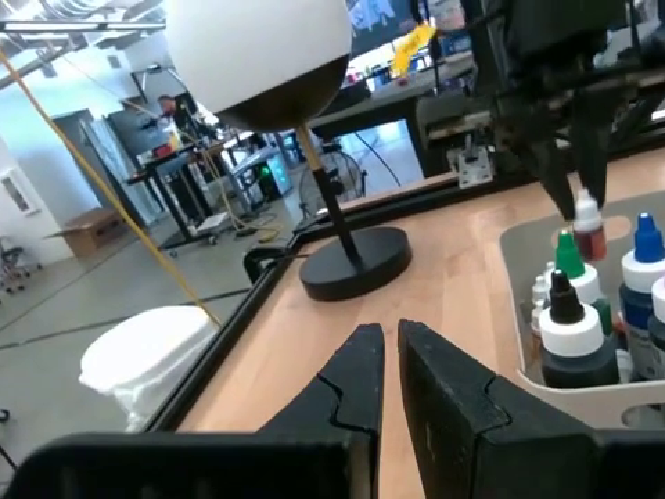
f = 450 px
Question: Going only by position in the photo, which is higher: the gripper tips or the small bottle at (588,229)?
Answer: The small bottle at (588,229).

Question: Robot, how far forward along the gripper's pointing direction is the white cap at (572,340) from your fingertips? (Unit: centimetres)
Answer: Approximately 9.4 cm.

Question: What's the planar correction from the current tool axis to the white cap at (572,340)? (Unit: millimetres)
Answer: 101 mm to the right, 58 mm down.

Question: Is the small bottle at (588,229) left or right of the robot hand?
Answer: Right.

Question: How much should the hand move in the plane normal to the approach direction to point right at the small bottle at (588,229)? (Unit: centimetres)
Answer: 14.3 cm to the right, 2.6 cm down.

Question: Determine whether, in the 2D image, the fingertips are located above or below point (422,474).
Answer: Above.

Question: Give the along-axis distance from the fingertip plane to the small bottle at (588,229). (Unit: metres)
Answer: Approximately 0.174 m.

